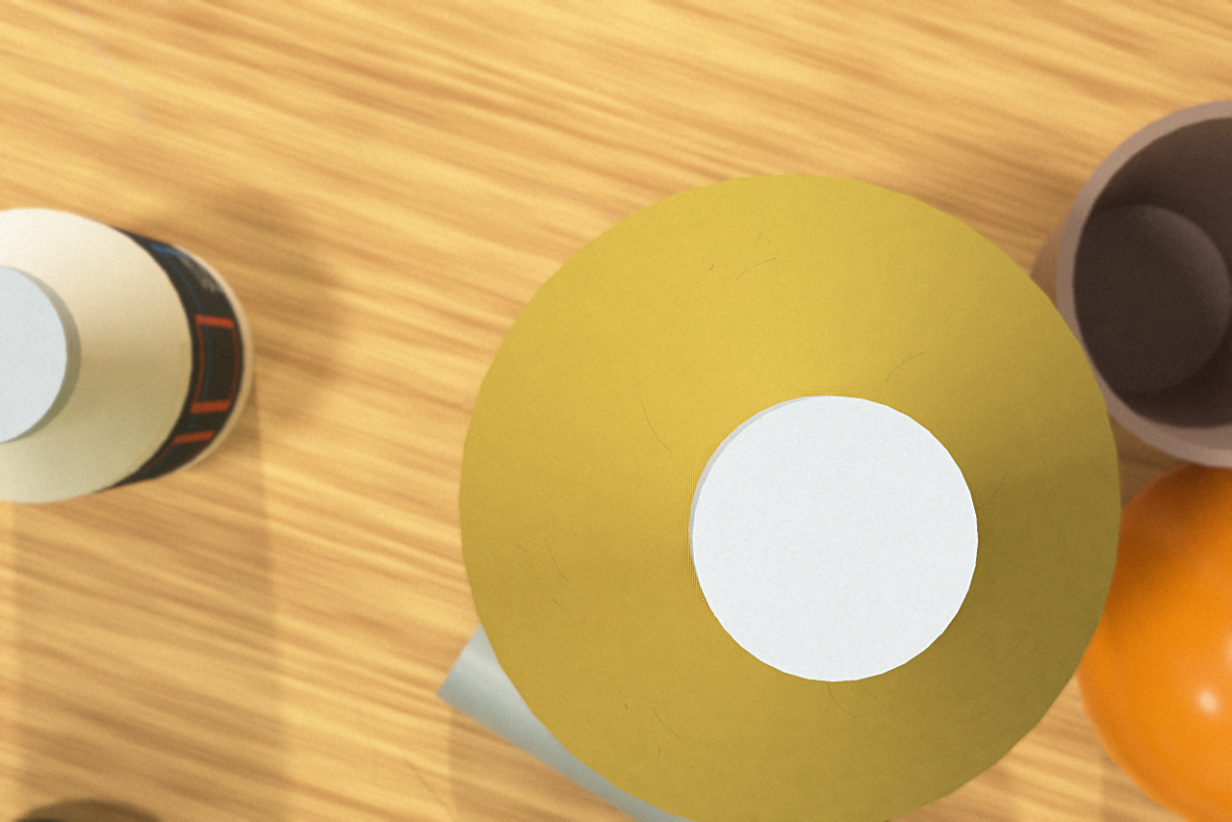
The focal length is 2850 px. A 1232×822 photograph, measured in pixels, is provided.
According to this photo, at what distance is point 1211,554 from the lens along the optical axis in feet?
1.787

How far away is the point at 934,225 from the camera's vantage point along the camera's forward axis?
0.372 meters

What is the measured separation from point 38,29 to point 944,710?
12.90 inches

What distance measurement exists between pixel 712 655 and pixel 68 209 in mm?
314

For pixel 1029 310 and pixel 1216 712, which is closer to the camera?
pixel 1029 310

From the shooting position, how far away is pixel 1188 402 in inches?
22.80

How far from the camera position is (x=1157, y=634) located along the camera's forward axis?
547mm

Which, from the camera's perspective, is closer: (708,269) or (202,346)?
(708,269)

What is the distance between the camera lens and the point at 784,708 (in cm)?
33.8

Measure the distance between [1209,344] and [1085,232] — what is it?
3.6 centimetres

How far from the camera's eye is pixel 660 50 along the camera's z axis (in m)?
0.609

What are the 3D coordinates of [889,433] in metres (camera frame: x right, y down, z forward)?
(0.029, 0.002, 0.299)

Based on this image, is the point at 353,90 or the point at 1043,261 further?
the point at 353,90

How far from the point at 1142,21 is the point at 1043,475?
280 millimetres

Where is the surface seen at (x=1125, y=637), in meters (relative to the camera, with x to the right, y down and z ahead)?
(0.099, 0.044, 0.553)

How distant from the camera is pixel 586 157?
0.609 metres

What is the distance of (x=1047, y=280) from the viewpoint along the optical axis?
0.533 meters

